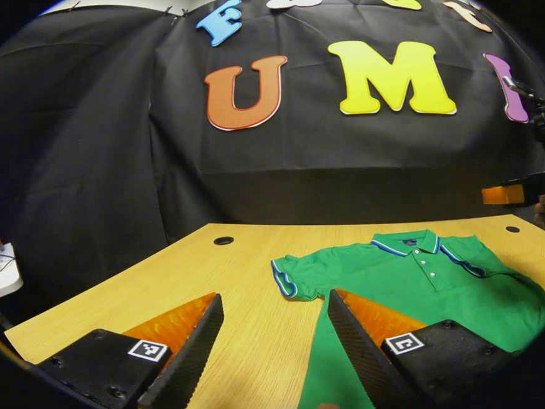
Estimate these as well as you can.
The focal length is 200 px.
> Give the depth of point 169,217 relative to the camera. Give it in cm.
About 73.9 cm from the camera.
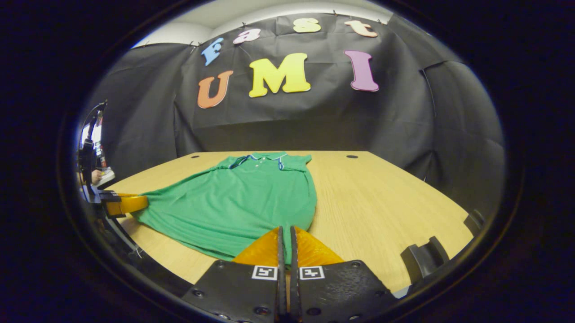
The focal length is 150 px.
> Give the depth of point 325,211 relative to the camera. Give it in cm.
About 22.9 cm from the camera.
